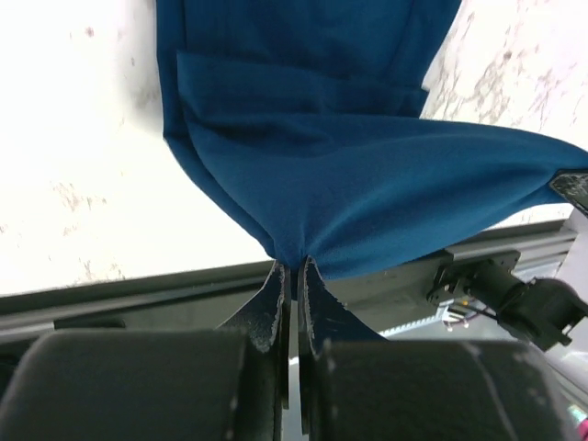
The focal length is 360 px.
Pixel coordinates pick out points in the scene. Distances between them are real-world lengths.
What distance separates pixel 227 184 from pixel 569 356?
802 millimetres

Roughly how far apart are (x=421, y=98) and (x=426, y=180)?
0.180 meters

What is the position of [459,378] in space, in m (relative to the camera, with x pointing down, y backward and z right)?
(0.014, -0.031, 0.014)

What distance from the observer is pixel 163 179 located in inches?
10.81

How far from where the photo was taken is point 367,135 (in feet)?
0.800

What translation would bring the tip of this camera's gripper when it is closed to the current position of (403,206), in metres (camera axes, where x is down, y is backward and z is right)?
(-0.027, -0.039, 0.056)

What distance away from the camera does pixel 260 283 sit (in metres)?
0.372

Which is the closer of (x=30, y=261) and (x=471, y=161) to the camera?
(x=471, y=161)

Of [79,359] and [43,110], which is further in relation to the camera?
[43,110]

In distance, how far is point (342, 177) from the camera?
0.173 metres

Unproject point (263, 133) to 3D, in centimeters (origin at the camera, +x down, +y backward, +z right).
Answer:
(-6.2, -25.3, -2.5)

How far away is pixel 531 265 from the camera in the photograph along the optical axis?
67.5 centimetres

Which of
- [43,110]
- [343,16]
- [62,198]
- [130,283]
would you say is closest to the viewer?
[43,110]

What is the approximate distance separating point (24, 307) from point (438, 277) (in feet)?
1.580

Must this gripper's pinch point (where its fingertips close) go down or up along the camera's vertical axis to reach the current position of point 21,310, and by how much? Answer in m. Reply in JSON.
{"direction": "down", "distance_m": 0.049}

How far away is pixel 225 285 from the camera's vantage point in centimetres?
35.0

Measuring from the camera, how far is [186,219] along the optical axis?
299 mm

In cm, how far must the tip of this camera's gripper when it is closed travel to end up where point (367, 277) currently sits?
31.4

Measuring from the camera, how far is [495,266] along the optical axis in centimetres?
55.3

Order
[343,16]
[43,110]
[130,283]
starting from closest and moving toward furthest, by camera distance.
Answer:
[43,110], [343,16], [130,283]

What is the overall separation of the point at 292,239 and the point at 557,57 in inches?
18.85

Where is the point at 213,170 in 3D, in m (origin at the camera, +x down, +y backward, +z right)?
(-0.031, -0.215, -0.051)

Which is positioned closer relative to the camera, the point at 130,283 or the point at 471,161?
the point at 471,161

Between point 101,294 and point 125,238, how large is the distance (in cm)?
5.5

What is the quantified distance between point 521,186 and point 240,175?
17.4cm

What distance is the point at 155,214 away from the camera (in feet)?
0.933

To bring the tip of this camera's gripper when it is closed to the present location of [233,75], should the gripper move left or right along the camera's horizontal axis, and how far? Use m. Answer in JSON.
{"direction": "left", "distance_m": 0.044}
